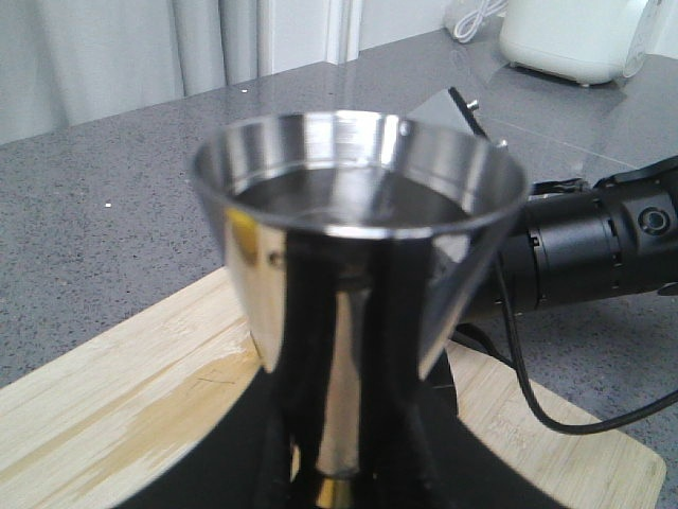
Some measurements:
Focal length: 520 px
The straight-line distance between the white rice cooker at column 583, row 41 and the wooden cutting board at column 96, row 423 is 775 mm.
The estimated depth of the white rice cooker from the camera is 756 mm.
